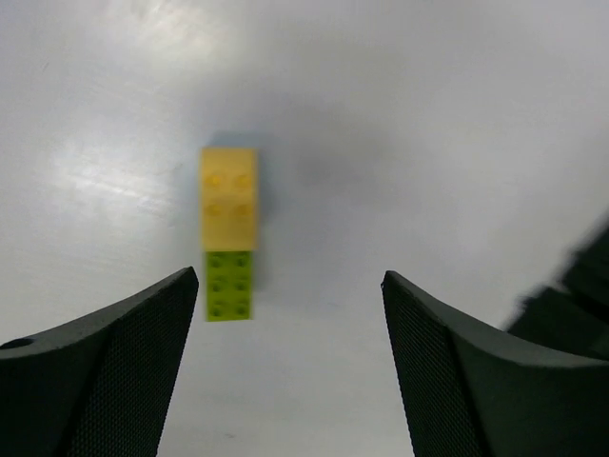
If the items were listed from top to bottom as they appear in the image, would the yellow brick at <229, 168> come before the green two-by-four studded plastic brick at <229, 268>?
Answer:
yes
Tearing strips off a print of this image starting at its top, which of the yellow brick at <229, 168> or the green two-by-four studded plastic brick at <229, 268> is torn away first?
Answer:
the yellow brick
